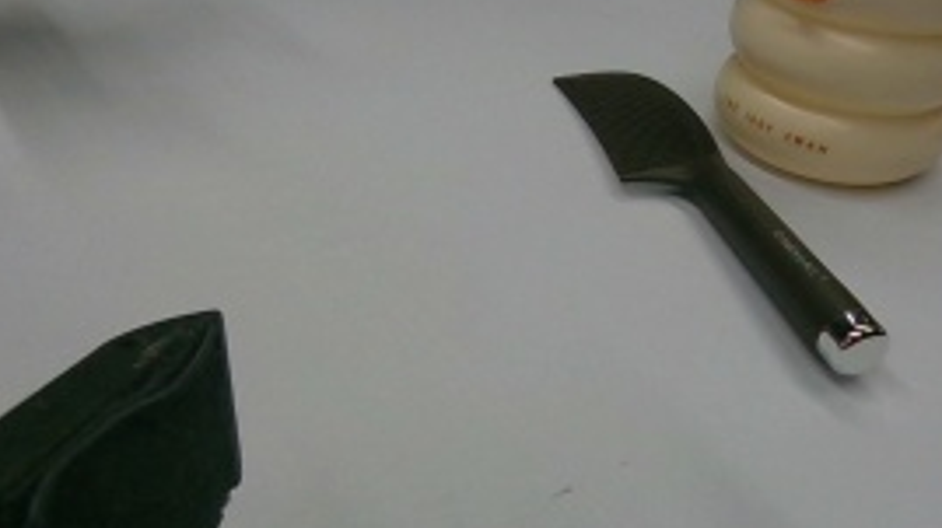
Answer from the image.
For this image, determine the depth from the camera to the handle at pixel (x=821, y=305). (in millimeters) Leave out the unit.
227

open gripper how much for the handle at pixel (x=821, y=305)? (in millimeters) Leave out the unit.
19

